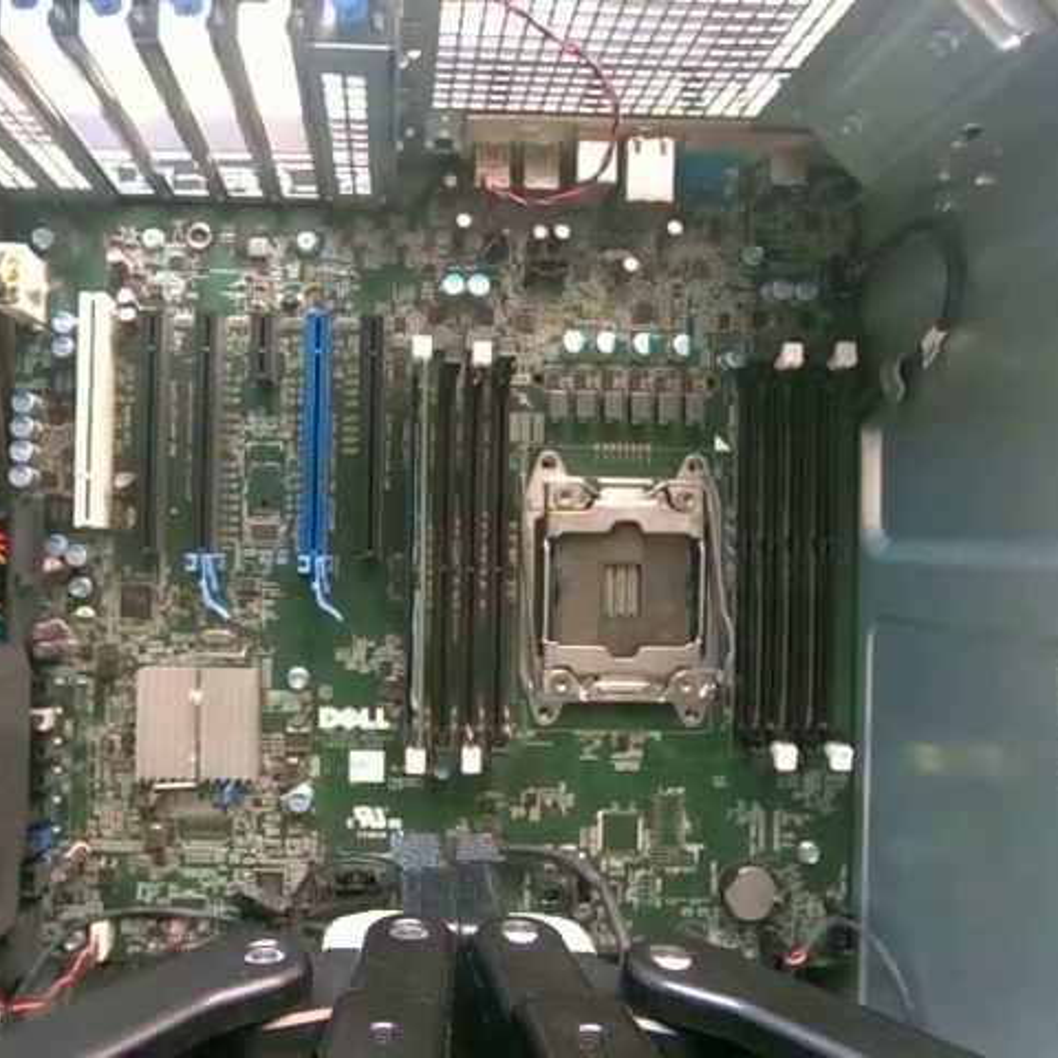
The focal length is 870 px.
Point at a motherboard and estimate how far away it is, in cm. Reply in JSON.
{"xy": [411, 512], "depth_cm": 33.0}
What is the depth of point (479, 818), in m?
0.33
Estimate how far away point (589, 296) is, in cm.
33.4
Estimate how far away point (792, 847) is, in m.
0.33
